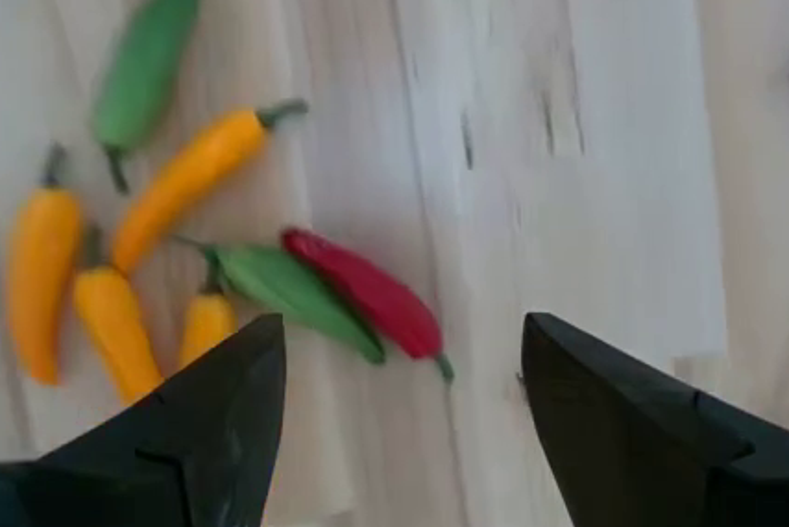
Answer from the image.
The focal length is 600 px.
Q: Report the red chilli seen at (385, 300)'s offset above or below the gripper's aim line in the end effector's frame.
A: Down: 2.0 cm
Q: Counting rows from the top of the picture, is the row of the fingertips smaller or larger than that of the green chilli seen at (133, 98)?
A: Larger
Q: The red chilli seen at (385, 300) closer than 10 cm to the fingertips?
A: Yes
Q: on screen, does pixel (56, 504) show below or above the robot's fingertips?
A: Below
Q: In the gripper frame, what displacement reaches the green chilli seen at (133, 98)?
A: Left: 6.7 cm, up: 3.5 cm, forward: 6.5 cm
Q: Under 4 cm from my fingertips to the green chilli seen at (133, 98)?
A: No
